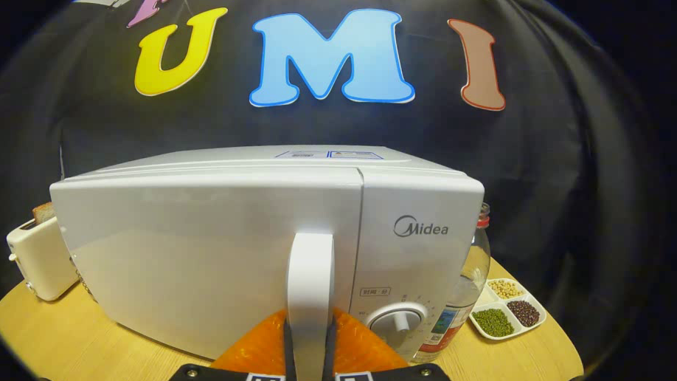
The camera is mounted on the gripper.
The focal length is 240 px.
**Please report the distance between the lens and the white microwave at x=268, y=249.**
11.8 cm

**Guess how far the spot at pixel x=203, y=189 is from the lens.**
10.9 cm

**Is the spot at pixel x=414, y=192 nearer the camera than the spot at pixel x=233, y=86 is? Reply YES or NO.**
YES

